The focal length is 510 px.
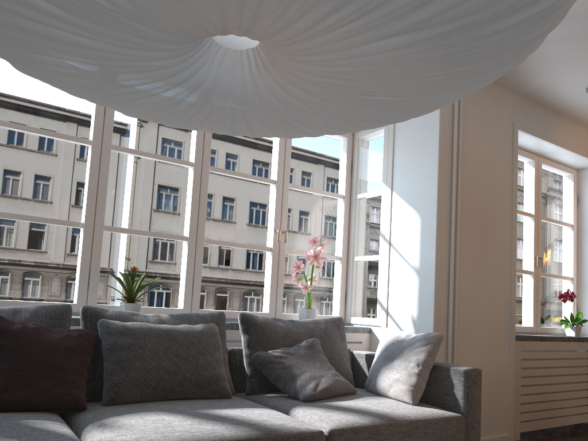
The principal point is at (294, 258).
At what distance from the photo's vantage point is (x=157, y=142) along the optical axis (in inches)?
2086

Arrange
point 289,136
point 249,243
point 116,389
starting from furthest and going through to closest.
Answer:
point 249,243
point 116,389
point 289,136

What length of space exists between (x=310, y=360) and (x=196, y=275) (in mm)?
1071

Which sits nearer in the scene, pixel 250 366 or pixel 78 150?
pixel 250 366

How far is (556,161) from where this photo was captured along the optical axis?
16.2 ft

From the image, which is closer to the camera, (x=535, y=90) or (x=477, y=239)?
(x=477, y=239)

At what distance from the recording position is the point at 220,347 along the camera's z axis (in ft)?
9.12

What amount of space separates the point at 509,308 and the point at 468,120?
1.50m

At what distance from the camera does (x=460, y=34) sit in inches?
38.4

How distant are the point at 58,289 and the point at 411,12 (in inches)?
2249

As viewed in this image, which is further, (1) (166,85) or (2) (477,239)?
(2) (477,239)

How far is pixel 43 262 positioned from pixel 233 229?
19772 mm

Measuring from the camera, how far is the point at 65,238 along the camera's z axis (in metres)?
53.0

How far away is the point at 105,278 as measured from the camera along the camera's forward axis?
53.4 m

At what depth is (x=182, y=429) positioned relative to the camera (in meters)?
2.02

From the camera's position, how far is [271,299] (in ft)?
12.8

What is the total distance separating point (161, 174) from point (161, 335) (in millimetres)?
52870

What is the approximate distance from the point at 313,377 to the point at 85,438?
49.9 inches

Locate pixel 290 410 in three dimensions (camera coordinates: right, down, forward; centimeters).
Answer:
(-2, 77, 256)

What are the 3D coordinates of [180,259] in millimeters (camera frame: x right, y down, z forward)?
(-11757, 59, 52641)

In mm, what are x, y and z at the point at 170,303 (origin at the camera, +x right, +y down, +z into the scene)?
(-12617, 4588, 52014)

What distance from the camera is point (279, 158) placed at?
399 cm

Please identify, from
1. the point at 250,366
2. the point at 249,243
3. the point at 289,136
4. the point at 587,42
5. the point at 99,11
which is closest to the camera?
the point at 99,11
